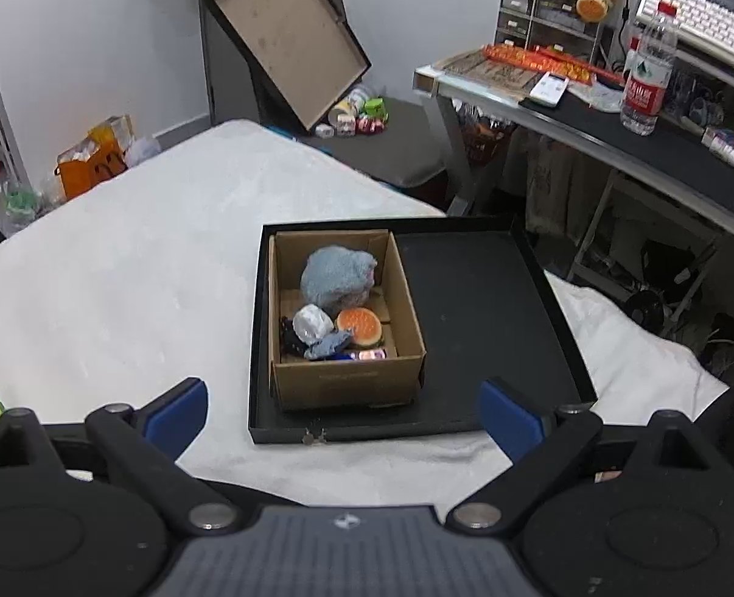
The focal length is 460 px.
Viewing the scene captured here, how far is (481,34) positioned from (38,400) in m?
1.175

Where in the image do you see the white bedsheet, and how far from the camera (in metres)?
[108, 265], 0.631 metres

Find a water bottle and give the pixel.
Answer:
(649, 70)

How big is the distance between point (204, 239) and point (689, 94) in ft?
3.053

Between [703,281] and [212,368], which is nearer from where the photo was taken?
[212,368]

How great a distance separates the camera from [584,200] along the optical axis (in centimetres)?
89.8

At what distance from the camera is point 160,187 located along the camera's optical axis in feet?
2.582

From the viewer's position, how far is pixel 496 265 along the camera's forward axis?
674 millimetres

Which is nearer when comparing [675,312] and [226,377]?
[226,377]

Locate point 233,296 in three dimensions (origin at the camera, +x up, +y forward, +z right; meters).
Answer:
(0.001, 0.602, -0.182)

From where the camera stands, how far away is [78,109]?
1.334 m

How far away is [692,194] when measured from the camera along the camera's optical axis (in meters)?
0.481

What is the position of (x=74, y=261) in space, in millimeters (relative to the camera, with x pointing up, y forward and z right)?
(57, 633, -480)

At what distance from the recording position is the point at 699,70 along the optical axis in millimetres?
604

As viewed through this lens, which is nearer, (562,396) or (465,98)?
(562,396)

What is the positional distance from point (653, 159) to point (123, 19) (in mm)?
1744

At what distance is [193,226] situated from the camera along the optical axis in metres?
0.708

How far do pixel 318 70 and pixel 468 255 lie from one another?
0.663 m

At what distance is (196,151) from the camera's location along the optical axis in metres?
0.878
